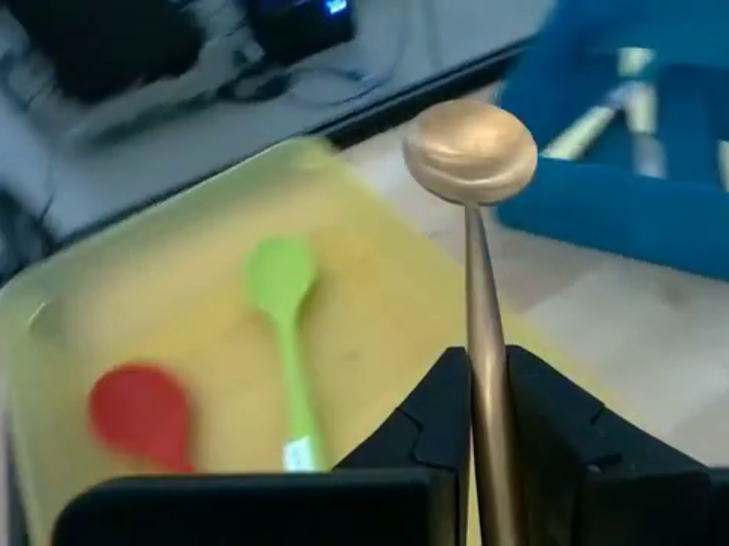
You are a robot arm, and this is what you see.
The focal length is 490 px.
A curtain is raised over the photo from its bottom edge. Which of the green spoon at column 281, row 272 or the red spoon at column 140, row 401 gets covered first?
=> The red spoon
Moving the red spoon at column 140, row 401 which way, left or right, would make it less off-centre in the picture?
=> Right
If a banner gradually covered the image from the top down, which of the red spoon at column 140, row 401 or the metallic gold spoon at column 470, row 146 would be hidden first?
=> The metallic gold spoon
If a laser dot intended for the metallic gold spoon at column 470, row 146 fell on the green spoon at column 281, row 272, would the dot be off to the right or left of where it should be?
=> Left
Someone sharing the camera's viewpoint is told to glance toward the yellow tray at column 135, row 296. With 12 o'clock straight ahead, should they glance nearer 3 o'clock or 9 o'clock?
=> 9 o'clock
Which side should I shove the red spoon at column 140, row 401 from, left or right, so it slides out of the frame across the more distant side edge?
=> Left
